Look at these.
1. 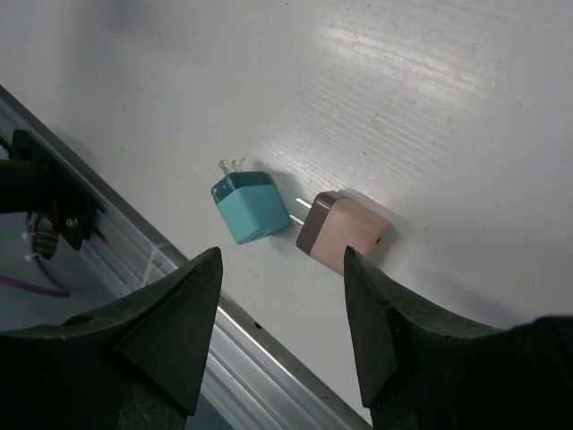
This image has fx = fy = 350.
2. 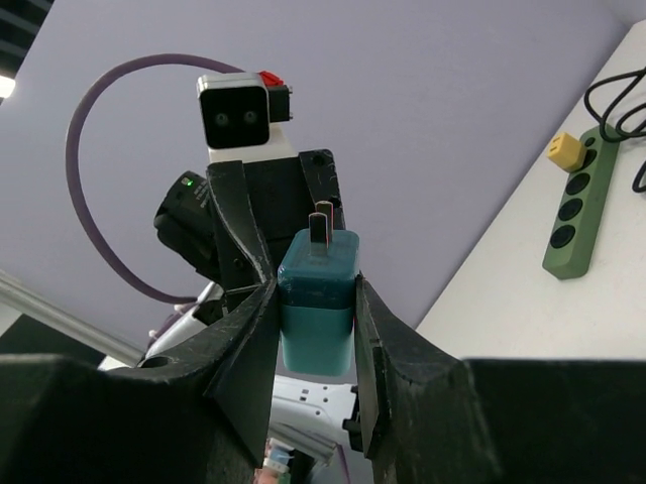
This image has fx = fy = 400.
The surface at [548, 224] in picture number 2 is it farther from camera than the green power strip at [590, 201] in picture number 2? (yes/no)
Yes.

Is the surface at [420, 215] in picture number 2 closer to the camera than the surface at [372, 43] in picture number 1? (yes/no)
No.

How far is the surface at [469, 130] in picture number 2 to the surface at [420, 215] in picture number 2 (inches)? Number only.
7.2

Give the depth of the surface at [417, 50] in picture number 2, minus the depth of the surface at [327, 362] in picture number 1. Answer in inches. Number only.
17.8

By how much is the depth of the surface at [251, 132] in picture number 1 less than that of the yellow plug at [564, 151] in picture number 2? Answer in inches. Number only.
11.4

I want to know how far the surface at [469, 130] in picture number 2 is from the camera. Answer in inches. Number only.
29.2

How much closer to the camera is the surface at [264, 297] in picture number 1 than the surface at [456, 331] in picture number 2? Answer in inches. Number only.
15.7

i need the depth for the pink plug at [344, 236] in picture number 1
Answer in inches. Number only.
8.1

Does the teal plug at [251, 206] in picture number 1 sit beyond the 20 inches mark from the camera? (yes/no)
No.

